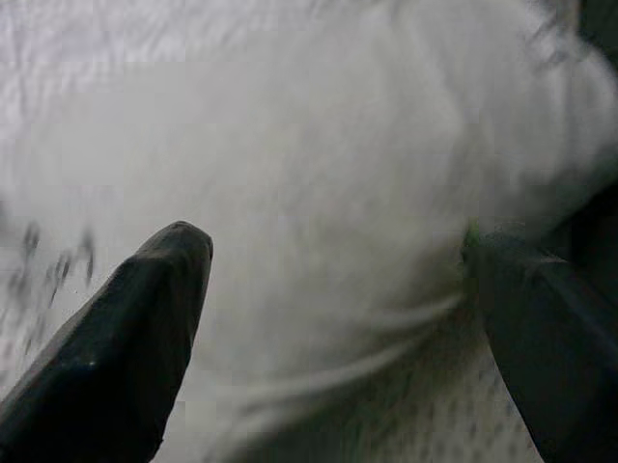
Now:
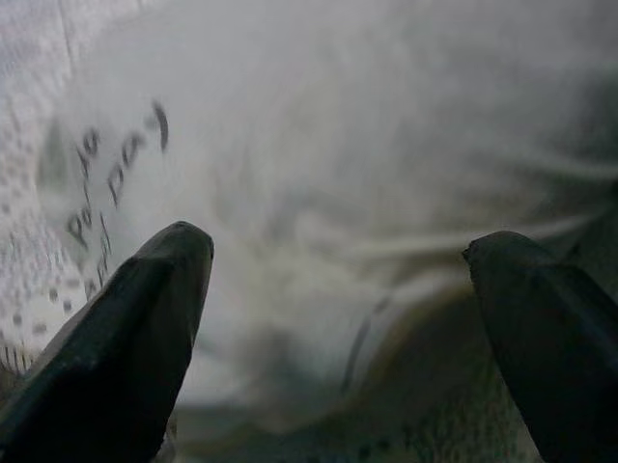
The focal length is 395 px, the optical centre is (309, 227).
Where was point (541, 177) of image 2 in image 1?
[365, 344]
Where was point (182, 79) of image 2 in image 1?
[109, 220]
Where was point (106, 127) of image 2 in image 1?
[44, 240]
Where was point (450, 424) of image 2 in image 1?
out of view
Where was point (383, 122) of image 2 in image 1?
[254, 301]
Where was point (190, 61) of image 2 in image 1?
[119, 202]
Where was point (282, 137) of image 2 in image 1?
hidden
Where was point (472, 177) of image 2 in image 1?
[310, 350]
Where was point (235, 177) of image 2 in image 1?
hidden
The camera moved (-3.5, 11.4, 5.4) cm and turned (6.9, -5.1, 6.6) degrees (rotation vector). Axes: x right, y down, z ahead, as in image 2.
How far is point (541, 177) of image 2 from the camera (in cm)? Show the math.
Match in image 1: (365, 344)
Lens distortion: small
Corrected for the turn = (365, 344) rotated by (-6.9, 5.1, -6.6) degrees = (422, 391)
Shift in y = 391 − 177 = 214 px
Pixels from centre = 391 − 227 = 164 px
Depth = (focal length × move down − pixels from centre × move ahead) ÷ shift = (395 × 11.4 − 164 × 5.4) ÷ 214 = (4503 − 885.6) ÷ 214 = 3617.4 ÷ 214 = 16.9 cm
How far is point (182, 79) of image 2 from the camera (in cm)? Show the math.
Match in image 1: (109, 220)
Lens distortion: small
Corrected for the turn = (109, 220) rotated by (-6.9, 5.1, -6.6) degrees = (153, 287)
Shift in y = 287 − 79 = 208 px
Pixels from centre = 287 − 227 = 60 px
Depth = (focal length × move down − pixels from centre × move ahead) ÷ shift = (395 × 11.4 − 60 × 5.4) ÷ 208 = (4503 − 324) ÷ 208 = 4179 ÷ 208 = 20.1 cm
